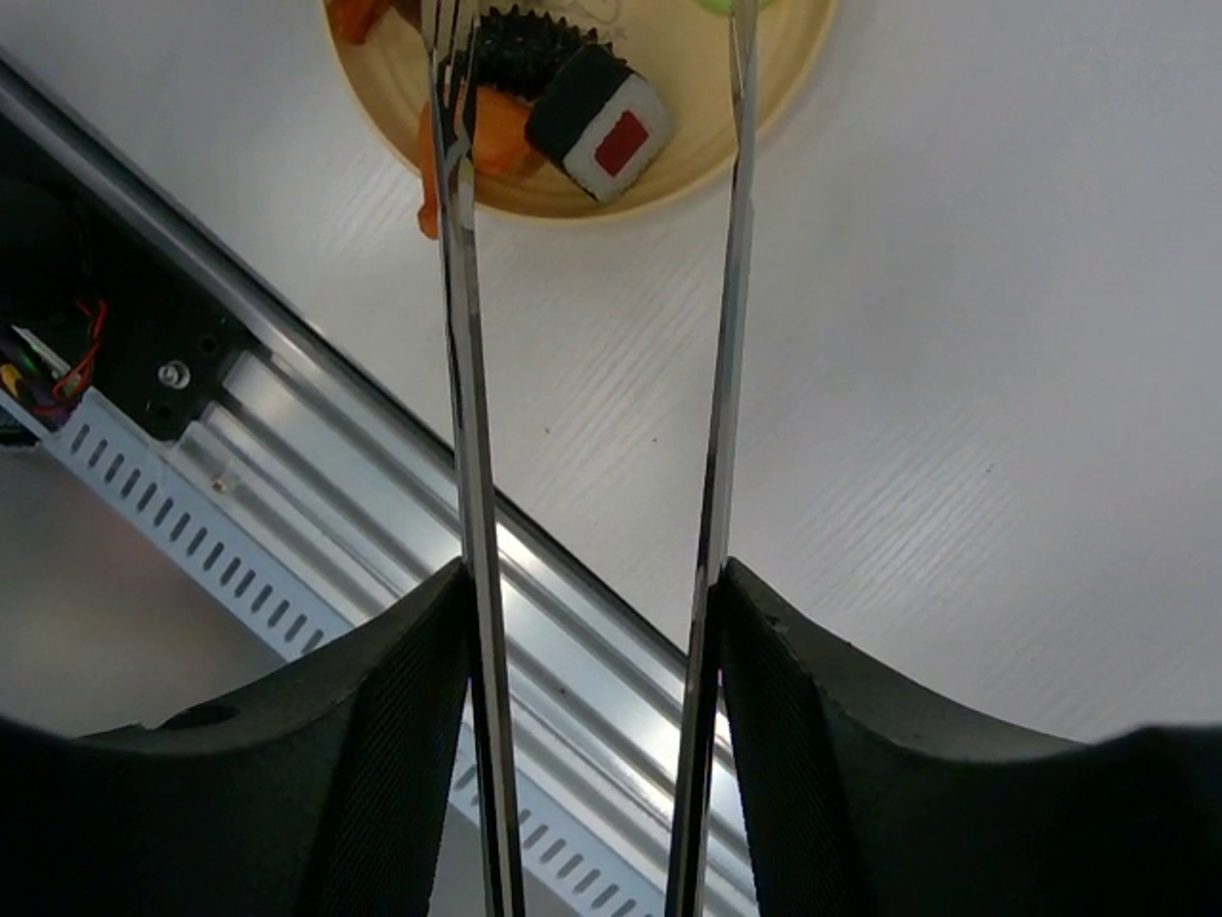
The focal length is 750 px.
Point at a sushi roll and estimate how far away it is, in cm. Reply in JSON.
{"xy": [600, 125], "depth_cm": 25.6}
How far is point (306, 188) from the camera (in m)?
0.325
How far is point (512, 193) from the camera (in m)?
0.293
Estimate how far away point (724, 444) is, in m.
0.311
